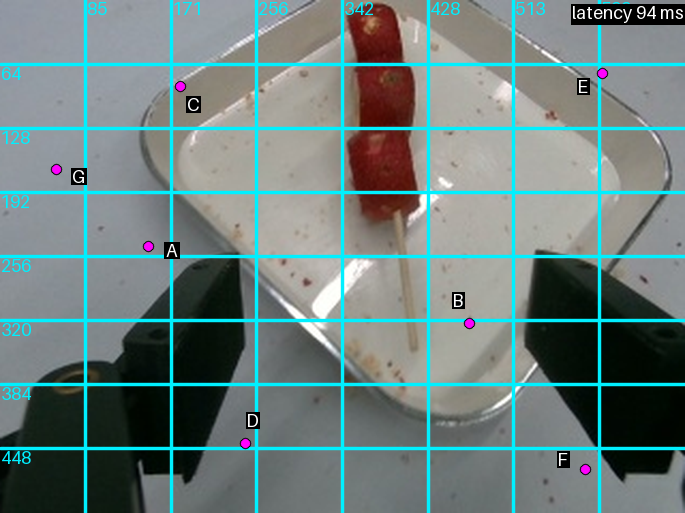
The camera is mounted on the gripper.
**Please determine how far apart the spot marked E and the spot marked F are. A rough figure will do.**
around 0.18 m

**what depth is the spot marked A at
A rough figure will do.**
around 0.15 m

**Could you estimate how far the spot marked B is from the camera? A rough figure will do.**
around 0.15 m

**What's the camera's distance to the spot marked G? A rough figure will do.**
around 0.16 m

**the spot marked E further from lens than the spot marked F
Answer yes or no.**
yes

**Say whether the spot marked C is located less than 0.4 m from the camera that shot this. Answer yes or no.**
yes

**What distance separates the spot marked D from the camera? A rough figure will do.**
around 0.13 m

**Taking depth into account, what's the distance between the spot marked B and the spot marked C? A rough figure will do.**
around 0.13 m

